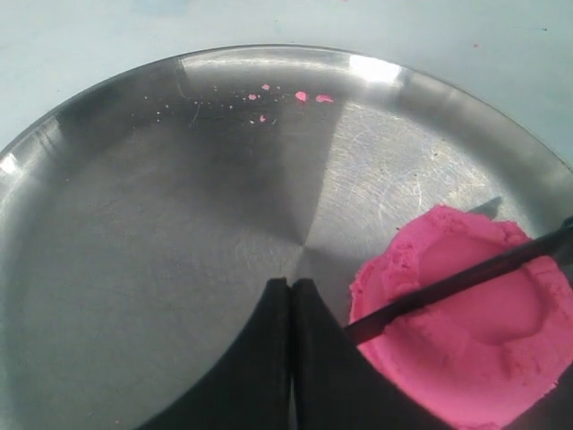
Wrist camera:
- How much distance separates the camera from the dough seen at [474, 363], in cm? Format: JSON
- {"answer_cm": 12.0}
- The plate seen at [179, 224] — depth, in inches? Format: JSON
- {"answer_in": 7.2}
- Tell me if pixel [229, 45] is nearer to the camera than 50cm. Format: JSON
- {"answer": true}
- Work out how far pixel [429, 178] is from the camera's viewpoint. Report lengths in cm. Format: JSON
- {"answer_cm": 21.3}
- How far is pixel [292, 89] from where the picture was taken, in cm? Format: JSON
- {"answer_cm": 24.8}
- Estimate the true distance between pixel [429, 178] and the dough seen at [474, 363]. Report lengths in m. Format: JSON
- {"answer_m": 0.109}
